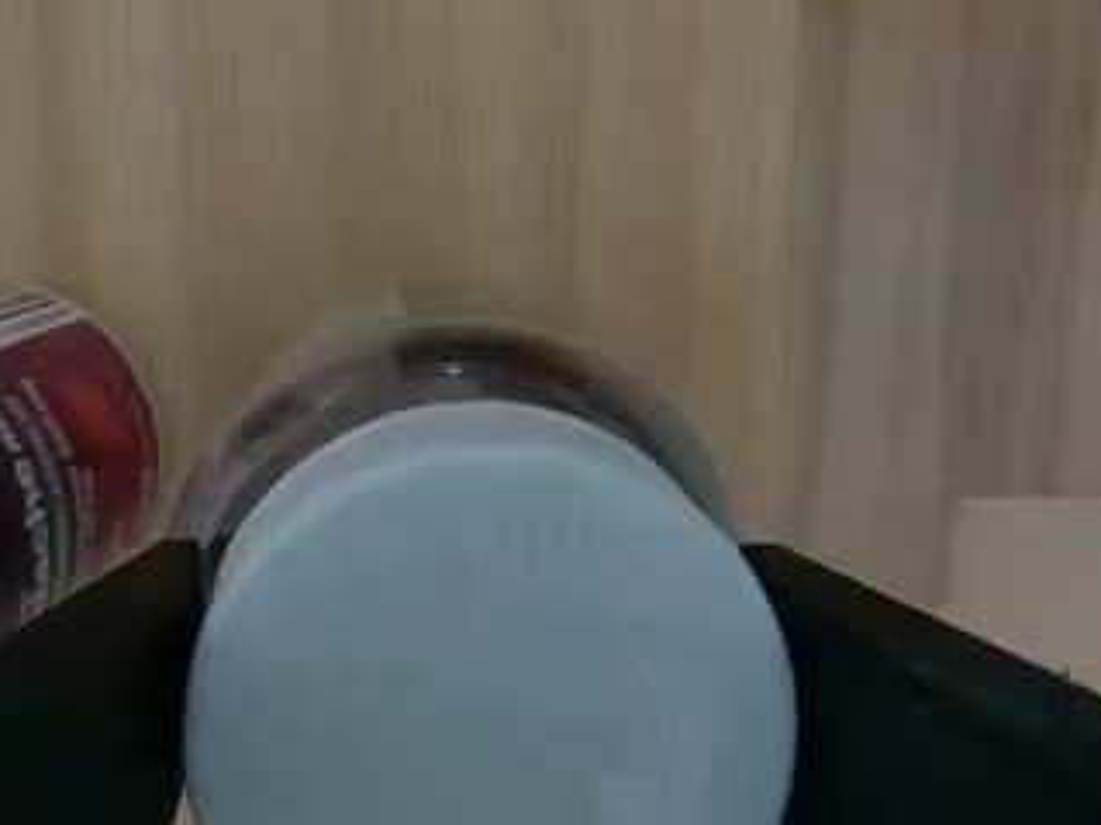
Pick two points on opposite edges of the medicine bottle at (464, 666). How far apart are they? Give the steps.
Actual size ≈ 4.6 cm
Opposite edges: (191, 666), (788, 666)
Apparent size = 788 - 191 = 597 px
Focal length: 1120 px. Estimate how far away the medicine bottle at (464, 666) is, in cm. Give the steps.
Depth = focal length × actual size / apparent size = 1120 × 4.6 / 597 = 8.6 cm
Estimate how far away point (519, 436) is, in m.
0.087
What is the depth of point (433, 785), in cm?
8.6
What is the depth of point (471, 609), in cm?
8.5
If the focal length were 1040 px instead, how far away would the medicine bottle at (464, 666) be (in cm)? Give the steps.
Depth = focal length × actual size / apparent size = 1040 × 4.6 / 597 = 8.0 cm
